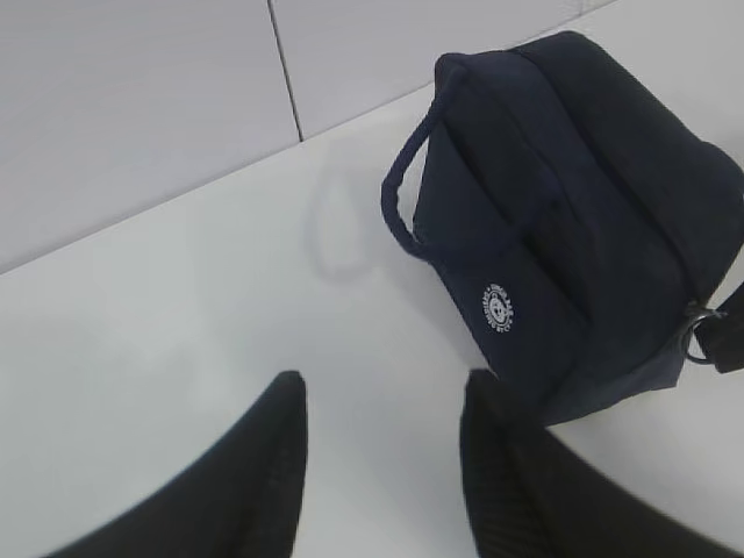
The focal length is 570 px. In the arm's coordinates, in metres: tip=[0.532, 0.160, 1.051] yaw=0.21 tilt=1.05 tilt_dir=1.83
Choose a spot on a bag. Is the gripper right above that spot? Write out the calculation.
Bag: at (579, 221)
Going straight down, the gripper lands: below the image
Offset right in the image ≈ 0.092 m
Offset up in the image ≈ 0.149 m
Image right, in the arm's axes = (cos(yaw), sin(yaw)) = (cos(0.21), sin(0.21)) = (0.978, 0.208)
Image up, in the arm's axes = (-sin(yaw), cos(yaw)) = (-0.208, 0.978)
Move = offset right × image right + offset up × image up = 0.092 × (0.978, 0.208) + 0.149 × (-0.208, 0.978) = (0.059, 0.165) m
Target = tip + move = (0.532, 0.160) + (0.059, 0.165) = (0.591, 0.325) m
Distance to move = √(0.059² + 0.165²) = 0.175 m
Lined up (within 0.02 m)? 0.175 ≥ 0.02, so no
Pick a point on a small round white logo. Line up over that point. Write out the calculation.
Small round white logo: at (496, 305)
Going straight down, the gripper lands: below the image
Offset right in the image ≈ 0.065 m
Offset up in the image ≈ 0.170 m
Image right, in the arm's axes = (cos(yaw), sin(yaw)) = (cos(0.21), sin(0.21)) = (0.978, 0.208)
Image up, in the arm's axes = (-sin(yaw), cos(yaw)) = (-0.208, 0.978)
Move = offset right × image right + offset up × image up = 0.065 × (0.978, 0.208) + 0.170 × (-0.208, 0.978) = (0.028, 0.180) m
Target = tip + move = (0.532, 0.160) + (0.028, 0.180) = (0.560, 0.340) m
Distance to move = √(0.028² + 0.180²) = 0.182 m
Lined up before moving (within 0.02 m)? 0.182 ≥ 0.02, so no
